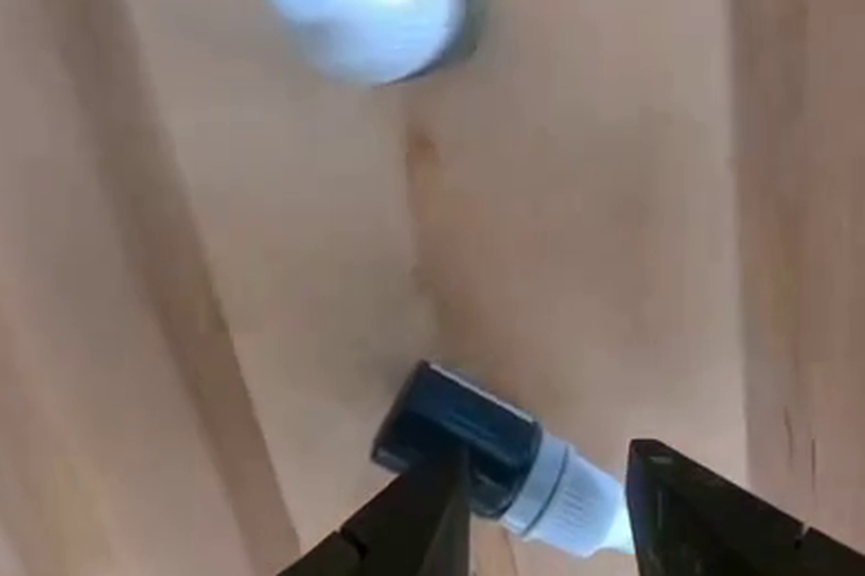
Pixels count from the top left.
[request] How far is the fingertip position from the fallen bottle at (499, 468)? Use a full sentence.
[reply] Measured from the fingertips, the fallen bottle at (499, 468) is 9 mm away.
